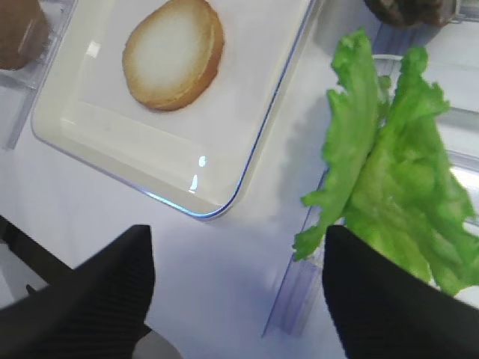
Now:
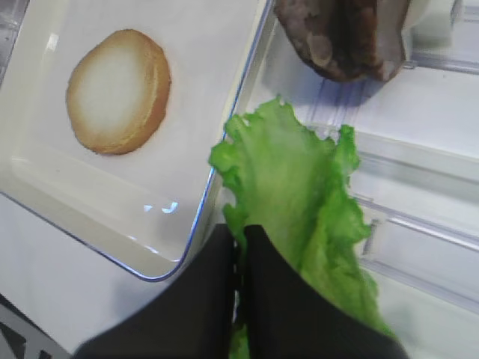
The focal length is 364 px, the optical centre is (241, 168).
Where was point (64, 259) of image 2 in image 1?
[112, 209]
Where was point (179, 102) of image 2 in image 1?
[231, 62]
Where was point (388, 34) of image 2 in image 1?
out of view
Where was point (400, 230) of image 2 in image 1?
hidden
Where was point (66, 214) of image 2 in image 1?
[118, 165]
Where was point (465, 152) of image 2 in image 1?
out of view
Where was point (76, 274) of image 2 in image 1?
[123, 222]
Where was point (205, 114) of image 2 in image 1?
[256, 71]
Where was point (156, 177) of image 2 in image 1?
[206, 130]
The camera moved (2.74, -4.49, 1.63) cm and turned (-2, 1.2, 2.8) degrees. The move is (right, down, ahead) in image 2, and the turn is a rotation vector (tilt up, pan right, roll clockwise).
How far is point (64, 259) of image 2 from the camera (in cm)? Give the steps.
Match in image 1: (112, 209)
Lens distortion: small
Corrected for the turn = (112, 209) rotated by (2, -1.2, -2.8) degrees = (106, 203)
Parallax in y = 203 − 259 = -56 px
Pixels from centre = 203 − 168 = 35 px
Depth = (focal length × move down − pixels from centre × move ahead) / parallax = (364 × (-4.49) − 35 × 1.63) / (-56) = (-1634.36 − 57.05) / (-56) = -1691.41 / (-56) = 30.2 cm
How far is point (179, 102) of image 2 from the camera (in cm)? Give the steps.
Match in image 1: (231, 62)
Lens distortion: small
Corrected for the turn = (231, 62) rotated by (2, -1.2, -2.8) degrees = (218, 49)
Parallax in y = 49 − 102 = -53 px
Pixels from centre = 49 − 168 = -119 px
Depth = (focal length × move down − pixels from centre × move ahead) / parallax = (364 × (-4.49) − (-119) × 1.63) / (-53) = (-1634.36 − (-193.97)) / (-53) = -1440.39 / (-53) = 27.2 cm
